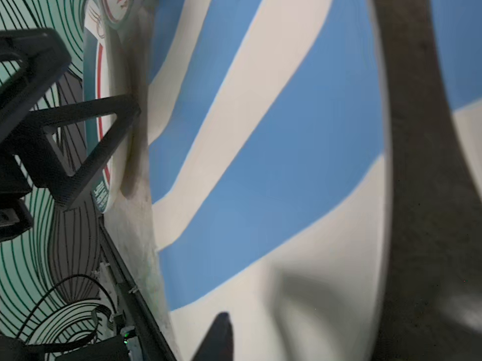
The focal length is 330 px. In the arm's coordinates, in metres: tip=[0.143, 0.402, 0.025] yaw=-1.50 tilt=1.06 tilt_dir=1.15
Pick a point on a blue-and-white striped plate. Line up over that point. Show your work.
Blue-and-white striped plate: pixel (271, 158)
Where the gripper would land: (290, 325)
Offset right in the picture ≈ -0.006 m
Offset up in the picture ≈ 0.046 m
Picture right, in the arm's axes = (cos(yaw), sin(yaw)) = (cos(-1.50), sin(-1.50)) = (0.071, -0.997)
Picture up, in the arm's axes = (-sin(yaw), cos(yaw)) = (0.997, 0.071)
Move = offset right × picture right + offset up × picture up = -0.006 × (0.071, -0.997) + 0.046 × (0.997, 0.071) = (0.045, 0.009) m
Goal = tip + move = (0.143, 0.402) + (0.045, 0.009) = (0.188, 0.411) m
Length of the move = √(0.045² + 0.009²) = 0.046 m
Lined up already (within 0.02 m)? 0.046 ≥ 0.02, so no
